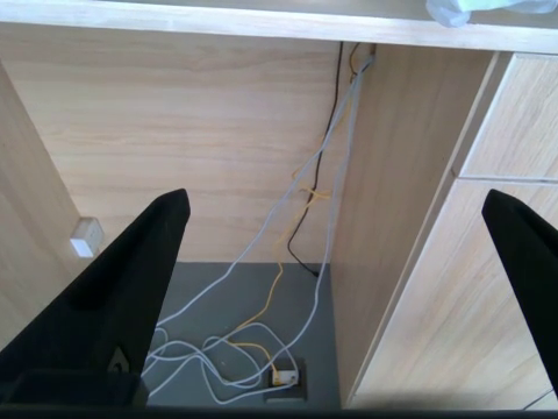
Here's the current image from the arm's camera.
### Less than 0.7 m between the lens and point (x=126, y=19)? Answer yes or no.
Yes

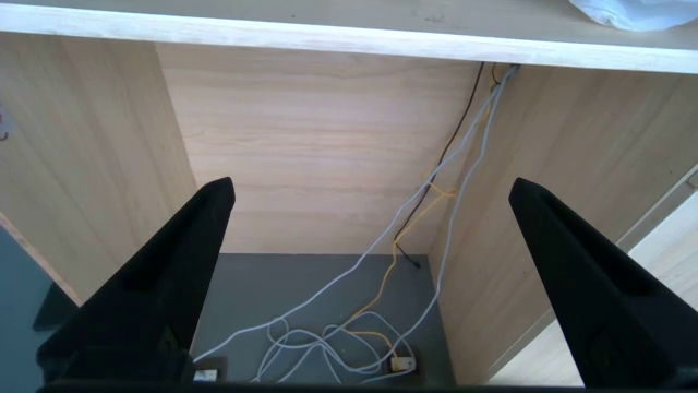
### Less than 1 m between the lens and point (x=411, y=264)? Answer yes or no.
No

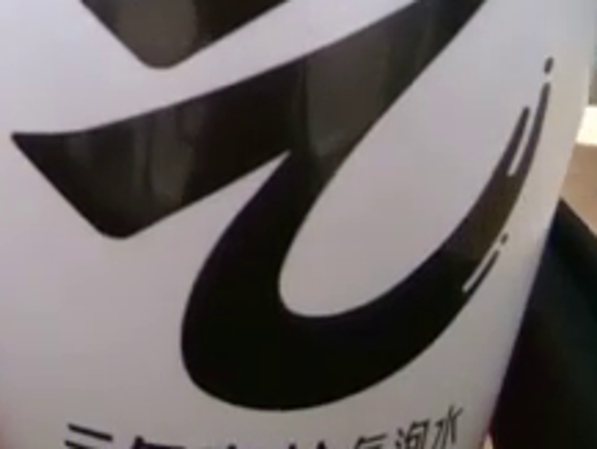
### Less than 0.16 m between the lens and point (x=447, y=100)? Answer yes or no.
Yes

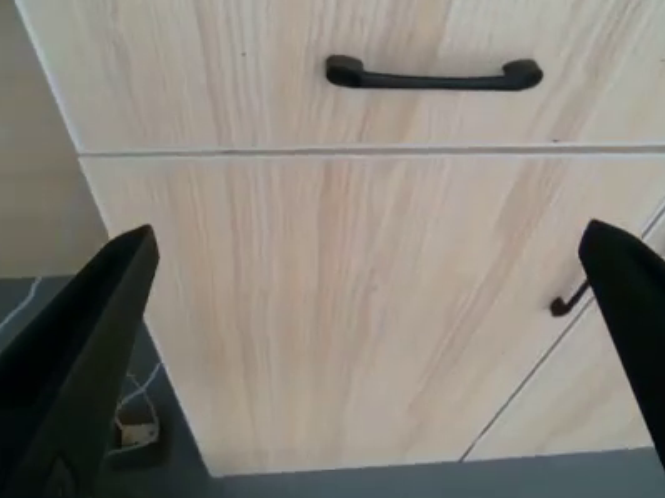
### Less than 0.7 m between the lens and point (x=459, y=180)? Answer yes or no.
Yes

